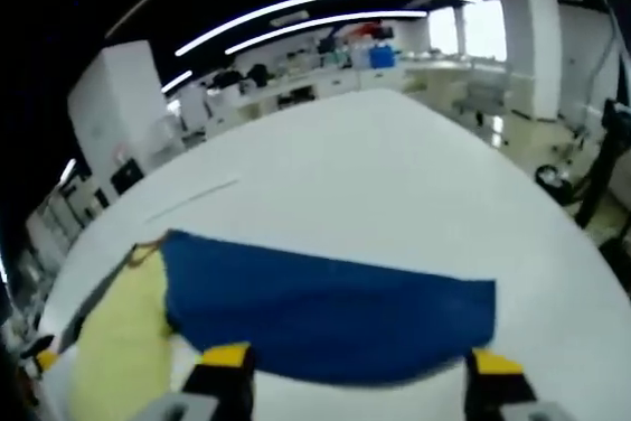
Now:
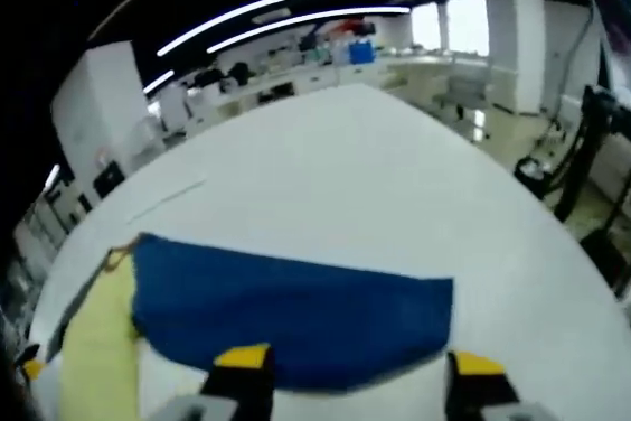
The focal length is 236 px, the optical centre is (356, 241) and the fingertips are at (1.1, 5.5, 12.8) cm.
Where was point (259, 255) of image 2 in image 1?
[301, 255]
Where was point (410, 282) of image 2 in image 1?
[454, 283]
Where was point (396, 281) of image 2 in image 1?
[439, 282]
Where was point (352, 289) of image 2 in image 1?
[397, 289]
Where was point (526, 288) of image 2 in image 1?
[550, 291]
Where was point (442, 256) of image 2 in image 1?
[467, 258]
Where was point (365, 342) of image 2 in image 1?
[408, 340]
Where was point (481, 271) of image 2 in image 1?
[504, 273]
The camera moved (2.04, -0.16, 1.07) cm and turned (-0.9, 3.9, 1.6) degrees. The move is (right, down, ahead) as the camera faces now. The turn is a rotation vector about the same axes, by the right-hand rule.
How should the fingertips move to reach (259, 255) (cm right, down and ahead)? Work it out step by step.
In image 1: (301, 255)
Lens distortion: too large to triangulate
Depth: about 20.7 cm
Right of the camera: about -9.1 cm
Down from the camera: about 1.3 cm
Offset = (right, down, depth) - fingertips = (-9.1, 1.3, 20.7) - (1.1, 5.5, 12.8) = (-10.2, -4.2, 7.9) cm
Between the fingers? no
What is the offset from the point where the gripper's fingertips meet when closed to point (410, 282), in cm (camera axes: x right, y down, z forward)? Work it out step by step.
In image 1: (454, 283)
Lens distortion: too large to triangulate
Depth: about 16.4 cm
Right of the camera: about 3.9 cm
Down from the camera: about 2.9 cm
Offset = (right, down, depth) - fingertips = (3.9, 2.9, 16.4) - (1.1, 5.5, 12.8) = (2.8, -2.6, 3.6) cm
Between the fingers? no
